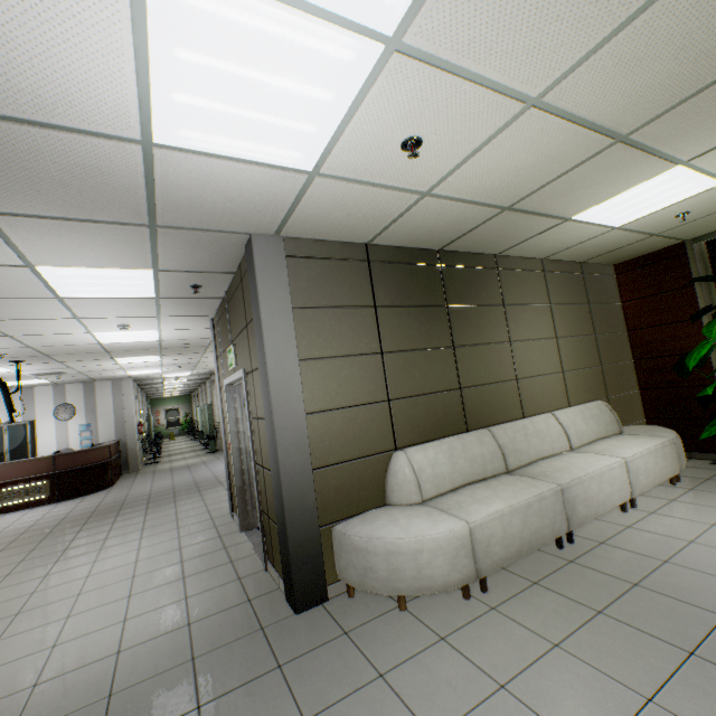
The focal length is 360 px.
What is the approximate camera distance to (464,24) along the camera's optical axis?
5.18 ft

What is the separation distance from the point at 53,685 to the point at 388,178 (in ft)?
14.3

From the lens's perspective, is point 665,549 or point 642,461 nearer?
point 665,549

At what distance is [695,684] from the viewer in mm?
1875

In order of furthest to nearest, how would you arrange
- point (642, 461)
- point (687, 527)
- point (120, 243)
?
point (642, 461) > point (687, 527) > point (120, 243)

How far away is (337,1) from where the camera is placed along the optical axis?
142cm

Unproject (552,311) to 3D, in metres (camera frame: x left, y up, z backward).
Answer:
(-2.84, 0.68, -5.23)

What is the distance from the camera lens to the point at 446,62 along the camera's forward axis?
5.81ft

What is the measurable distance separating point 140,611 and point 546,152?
5.22 meters

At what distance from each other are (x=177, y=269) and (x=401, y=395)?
107 inches

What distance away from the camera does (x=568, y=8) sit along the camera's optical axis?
157 cm

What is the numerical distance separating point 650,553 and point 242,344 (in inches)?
174

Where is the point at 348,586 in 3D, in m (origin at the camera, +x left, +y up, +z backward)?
(0.08, -1.98, -3.10)

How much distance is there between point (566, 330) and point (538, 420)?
1640 mm

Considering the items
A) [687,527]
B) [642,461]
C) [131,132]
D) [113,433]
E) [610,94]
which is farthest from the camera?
[113,433]

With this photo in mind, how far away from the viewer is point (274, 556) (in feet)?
11.7

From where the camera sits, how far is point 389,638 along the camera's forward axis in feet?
8.30

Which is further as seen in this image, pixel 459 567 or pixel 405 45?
pixel 459 567

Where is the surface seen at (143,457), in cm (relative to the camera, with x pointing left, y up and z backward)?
(929, -430, -1553)

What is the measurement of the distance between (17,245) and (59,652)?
331cm

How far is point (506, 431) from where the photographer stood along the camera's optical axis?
4.23m

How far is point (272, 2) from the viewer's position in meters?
1.39

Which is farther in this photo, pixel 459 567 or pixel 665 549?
pixel 665 549
